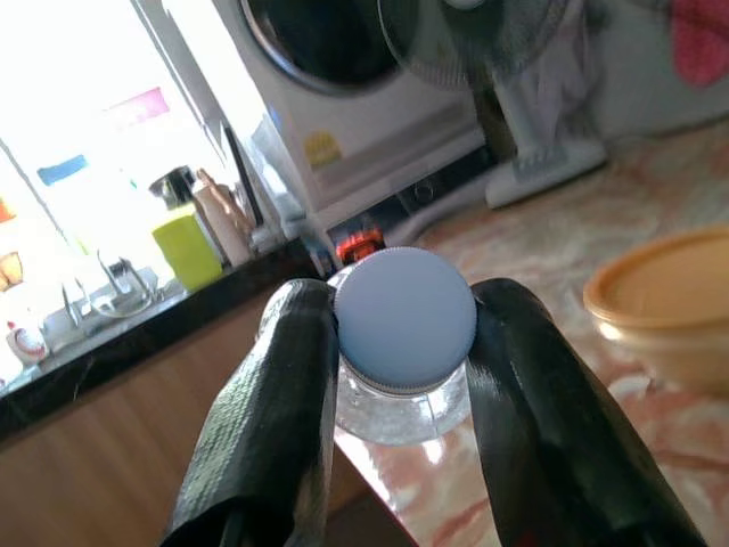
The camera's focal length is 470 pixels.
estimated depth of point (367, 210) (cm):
115.4
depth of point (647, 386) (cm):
28.8
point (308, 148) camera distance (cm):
108.8
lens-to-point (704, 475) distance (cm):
22.0
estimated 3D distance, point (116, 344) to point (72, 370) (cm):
10.8
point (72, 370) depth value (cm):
105.9
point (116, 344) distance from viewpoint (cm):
108.7
